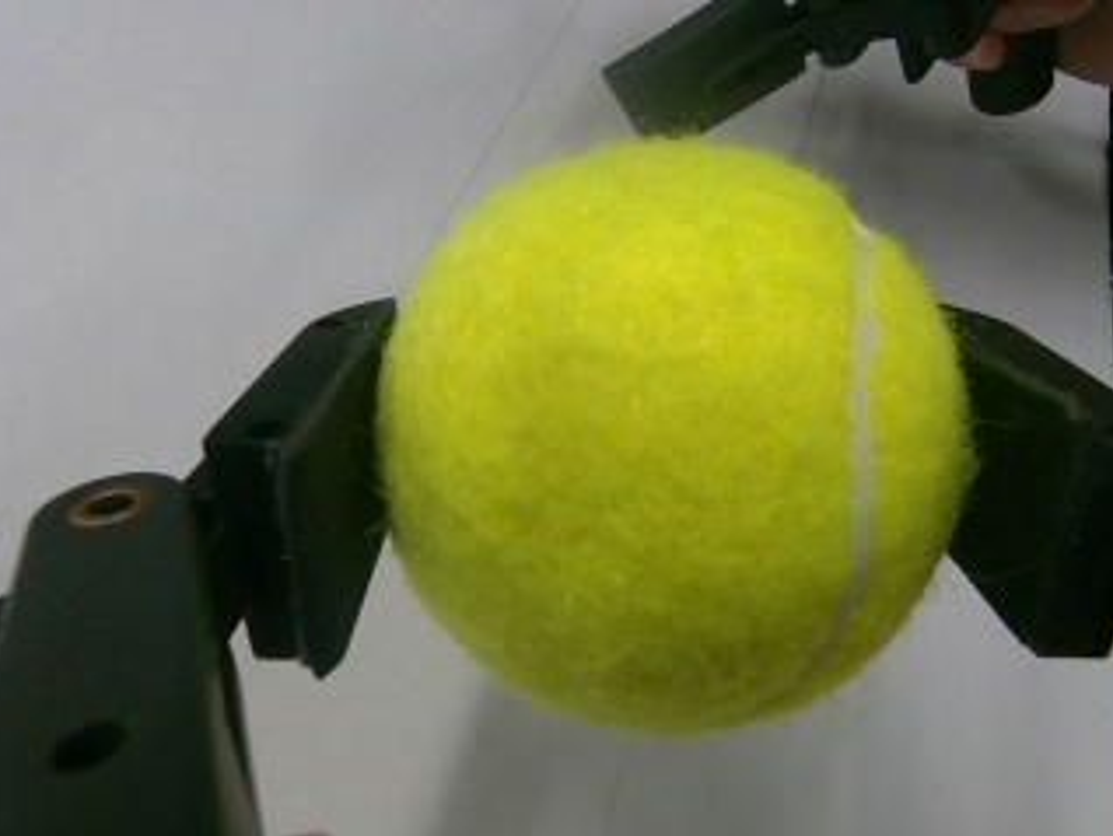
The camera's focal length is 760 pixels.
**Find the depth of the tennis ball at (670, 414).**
0.058 m

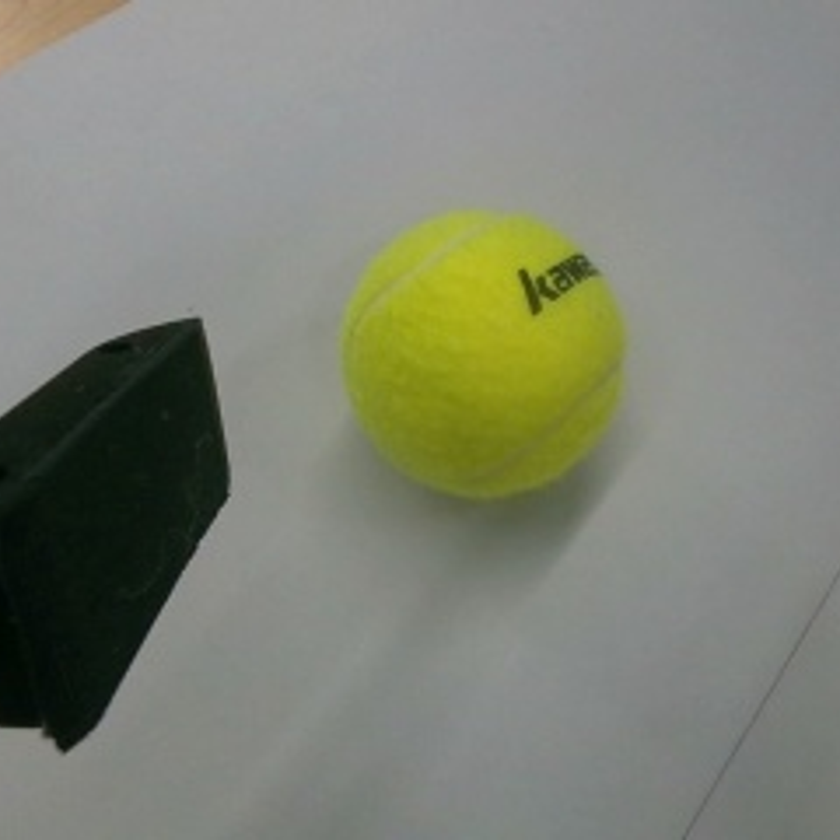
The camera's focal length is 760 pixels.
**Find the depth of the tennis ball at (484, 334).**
0.150 m

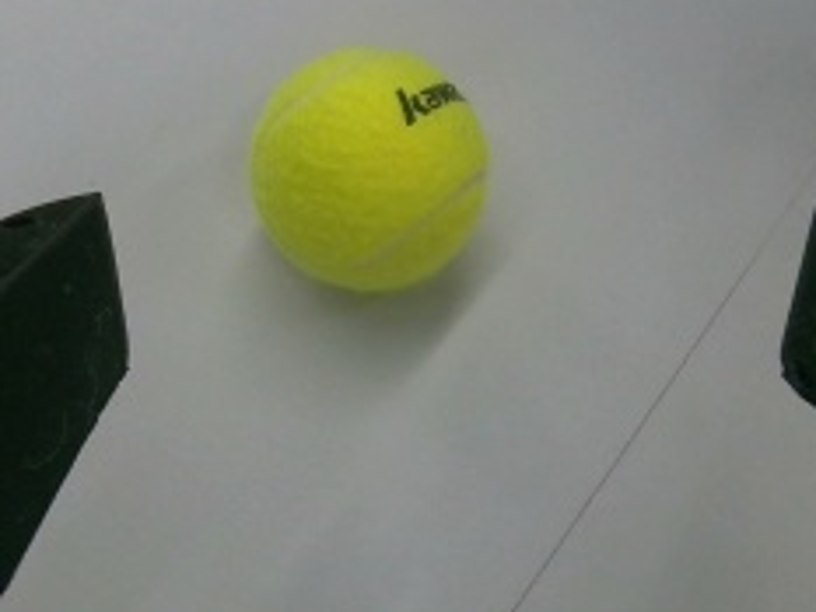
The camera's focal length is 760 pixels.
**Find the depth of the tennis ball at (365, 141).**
0.182 m

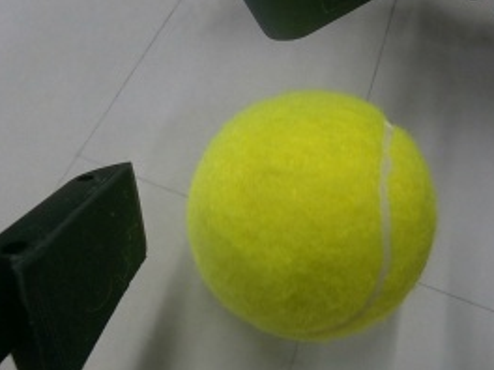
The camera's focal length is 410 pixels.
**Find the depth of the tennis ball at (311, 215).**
0.085 m

